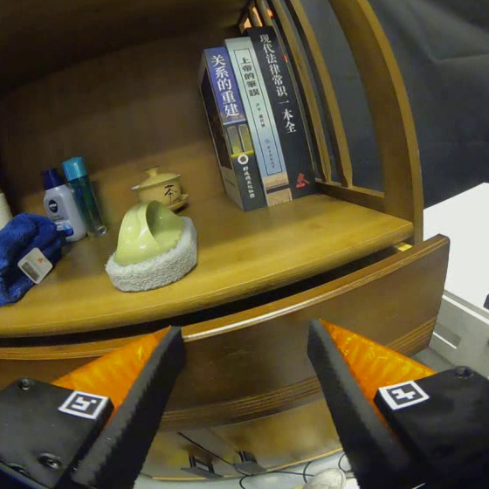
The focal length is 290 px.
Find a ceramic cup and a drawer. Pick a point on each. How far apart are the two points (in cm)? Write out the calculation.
Ceramic cup: pixel (151, 228), depth ≈ 23.5 cm
Drawer: pixel (465, 333), depth ≈ 23.9 cm
Gap across the image ≈ 38.7 cm
Depth gap = 23.9 − 23.5 = 0.4 cm
Distance = √(gap across the image² + depth gap²) = √(38.7² + 0.4²) = 38.7 cm
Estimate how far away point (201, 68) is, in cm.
39.1
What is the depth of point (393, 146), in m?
0.20
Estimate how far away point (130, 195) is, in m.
0.53
